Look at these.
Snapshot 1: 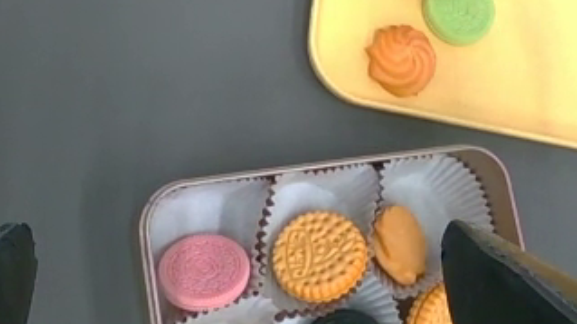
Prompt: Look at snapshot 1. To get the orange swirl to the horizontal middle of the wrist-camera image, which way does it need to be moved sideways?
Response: left

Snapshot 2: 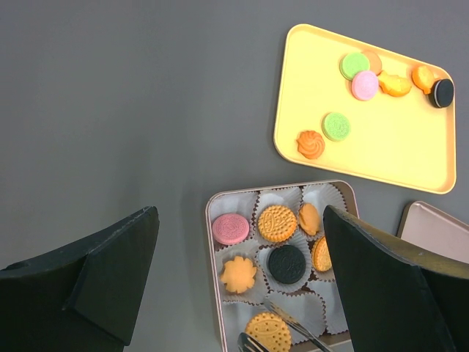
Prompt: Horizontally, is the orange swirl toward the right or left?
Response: right

